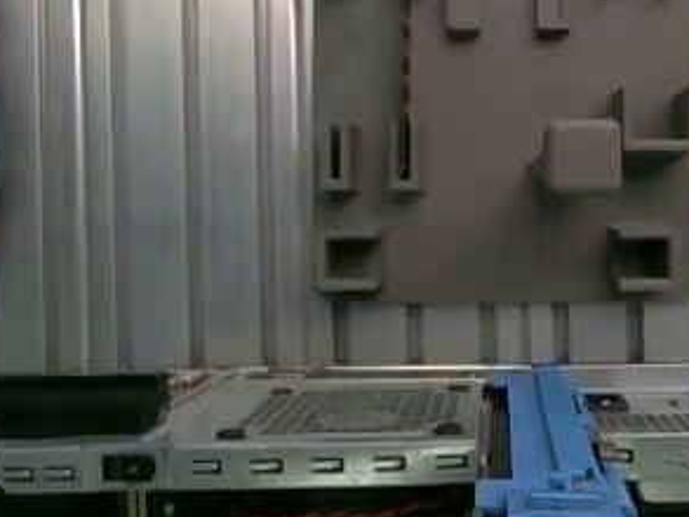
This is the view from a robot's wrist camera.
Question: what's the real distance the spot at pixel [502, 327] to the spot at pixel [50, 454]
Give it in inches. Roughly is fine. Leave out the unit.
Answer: 9

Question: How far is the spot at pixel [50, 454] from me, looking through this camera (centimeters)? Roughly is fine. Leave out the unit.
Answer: 36

